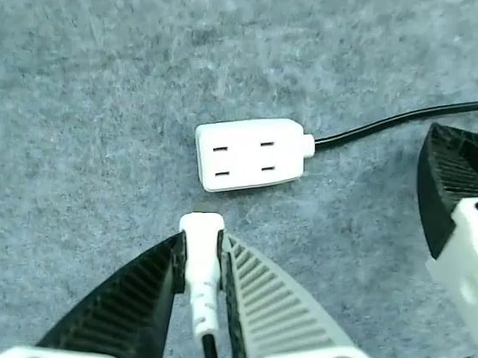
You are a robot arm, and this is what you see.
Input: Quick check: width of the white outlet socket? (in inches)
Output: 1.3 inches.
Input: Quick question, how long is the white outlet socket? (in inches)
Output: 2.4 inches.
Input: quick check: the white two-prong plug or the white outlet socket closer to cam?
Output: The white two-prong plug.
